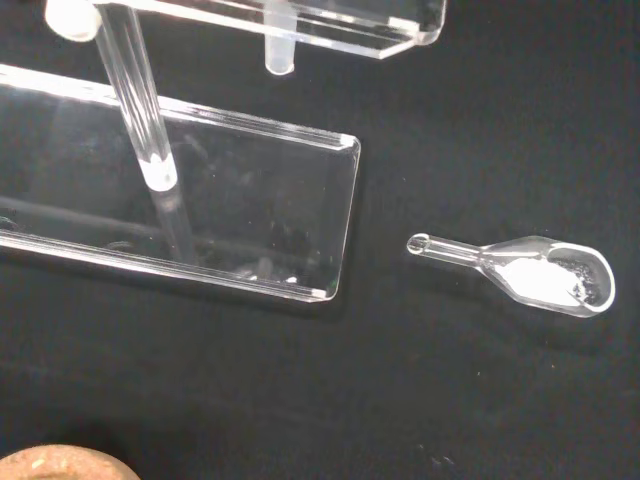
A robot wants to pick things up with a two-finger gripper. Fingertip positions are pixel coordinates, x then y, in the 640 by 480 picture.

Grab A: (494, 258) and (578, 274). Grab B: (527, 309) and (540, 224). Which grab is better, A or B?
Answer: B

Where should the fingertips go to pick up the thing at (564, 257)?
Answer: [[532, 306], [540, 228]]

